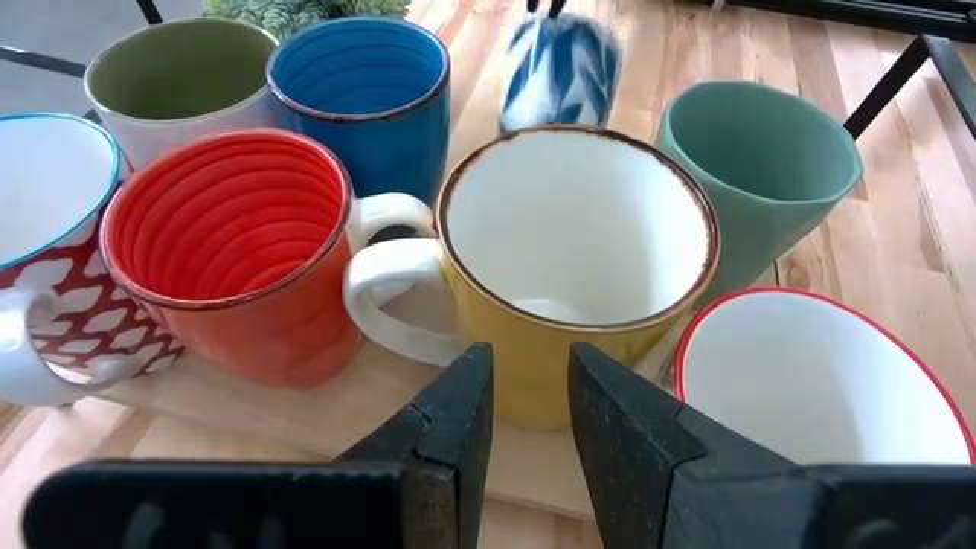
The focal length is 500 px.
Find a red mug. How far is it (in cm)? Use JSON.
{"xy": [238, 223], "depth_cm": 22.0}
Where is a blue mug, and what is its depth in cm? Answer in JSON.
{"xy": [360, 69], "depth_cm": 26.6}
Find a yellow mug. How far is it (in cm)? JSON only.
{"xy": [571, 256], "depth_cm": 21.5}
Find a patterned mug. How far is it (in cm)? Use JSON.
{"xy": [77, 327], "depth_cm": 19.3}
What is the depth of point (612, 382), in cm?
8.3
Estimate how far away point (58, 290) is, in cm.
17.8
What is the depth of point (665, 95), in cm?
48.3
